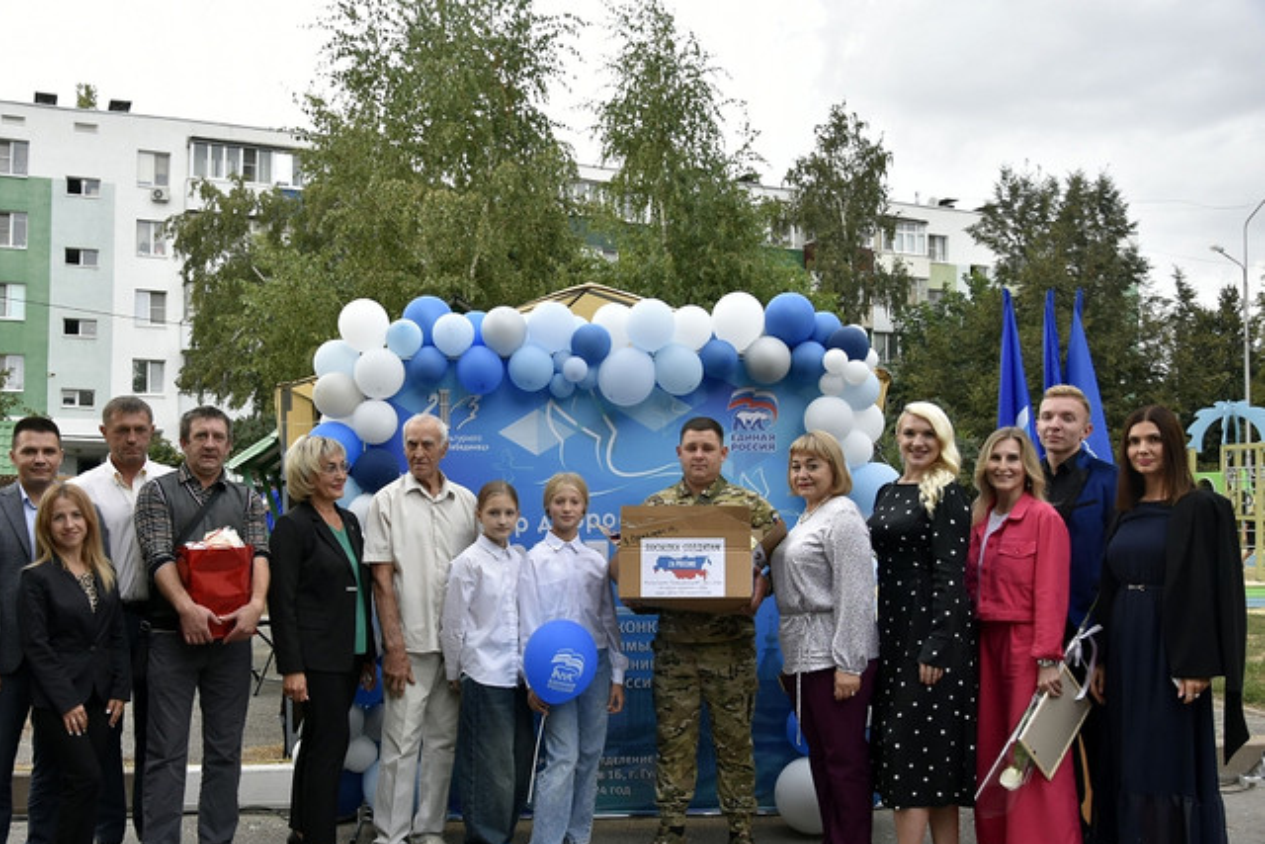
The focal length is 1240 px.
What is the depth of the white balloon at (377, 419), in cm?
584.0
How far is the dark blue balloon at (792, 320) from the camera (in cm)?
604.3
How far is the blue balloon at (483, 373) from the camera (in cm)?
591.0
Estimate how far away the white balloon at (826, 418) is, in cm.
608.2
